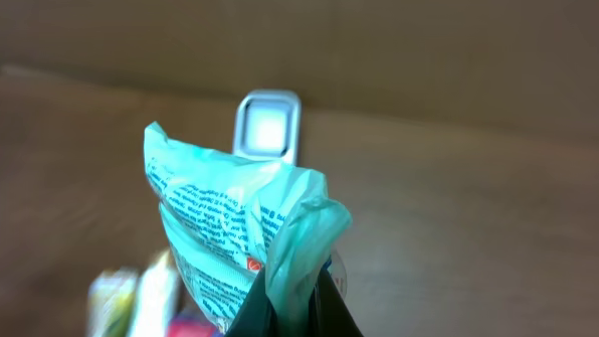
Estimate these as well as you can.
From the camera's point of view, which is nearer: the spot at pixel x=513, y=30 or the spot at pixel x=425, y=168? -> the spot at pixel x=513, y=30
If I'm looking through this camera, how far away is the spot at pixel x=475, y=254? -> 17.6 in
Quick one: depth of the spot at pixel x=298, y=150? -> 21.4 in
